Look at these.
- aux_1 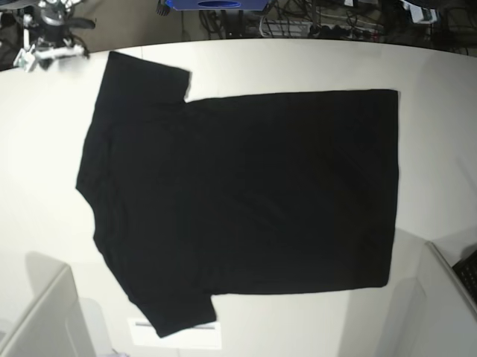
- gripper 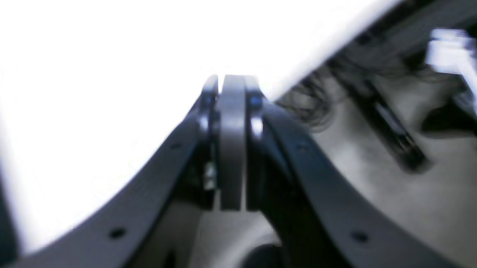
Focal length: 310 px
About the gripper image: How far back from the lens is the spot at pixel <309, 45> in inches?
7.5 inches
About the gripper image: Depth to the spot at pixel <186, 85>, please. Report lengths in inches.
6.8 inches
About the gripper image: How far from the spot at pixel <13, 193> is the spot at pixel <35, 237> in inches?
1.0 inches
